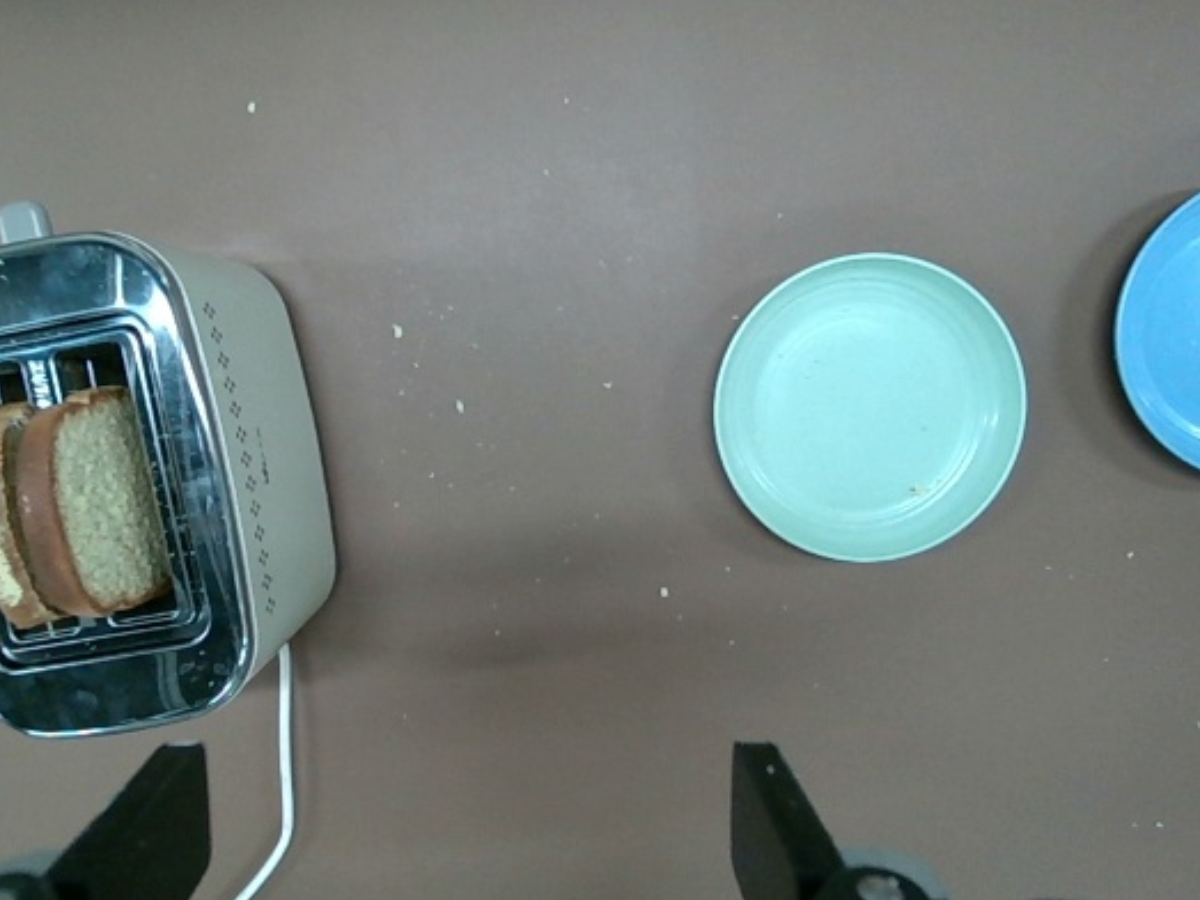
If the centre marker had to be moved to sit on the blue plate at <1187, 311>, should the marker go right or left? right
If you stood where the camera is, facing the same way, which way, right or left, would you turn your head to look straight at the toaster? left
